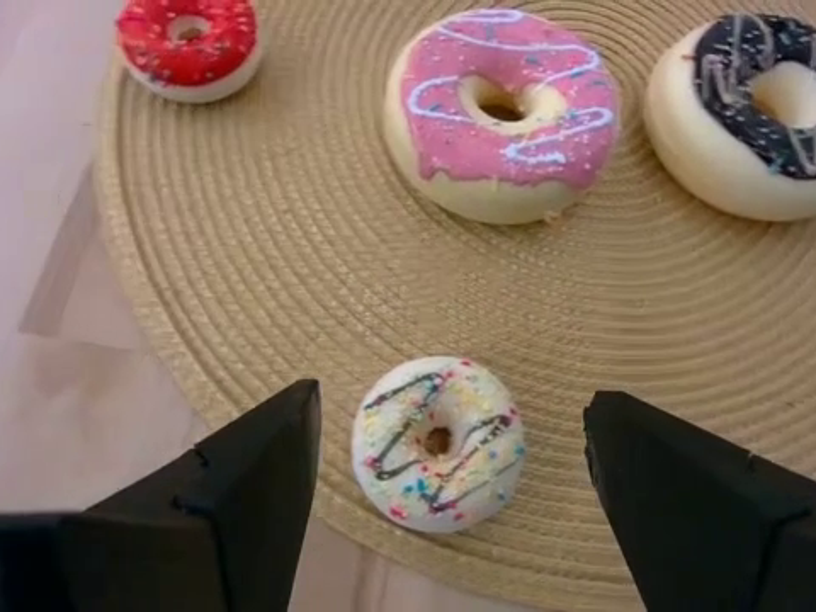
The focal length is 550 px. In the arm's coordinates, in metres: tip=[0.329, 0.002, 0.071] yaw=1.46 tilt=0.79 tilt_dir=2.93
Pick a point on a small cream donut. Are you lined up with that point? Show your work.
Small cream donut: at (436, 444)
Where the gripper would land if it went straight down: (431, 451)
Gap right in the image: about 0.002 m
Gap up in the image: about 0.003 m
Image right, in the arm's axes = (cos(yaw), sin(yaw)) = (cos(1.46), sin(1.46)) = (0.111, 0.994)
Image up, in the arm's axes = (-sin(yaw), cos(yaw)) = (-0.994, 0.111)
Move = gap right * image right + gap up * image up = 0.002 * (0.111, 0.994) + 0.003 * (-0.994, 0.111) = (-0.003, 0.002) m
New position = tip + move = (0.329, 0.002) + (-0.003, 0.002) = (0.326, 0.004) m
Length of the move = sqrt((-0.003)^2 + 0.002^2) = 0.004 m
Lined up (within 0.02 m)? 0.004 < 0.02, so yes
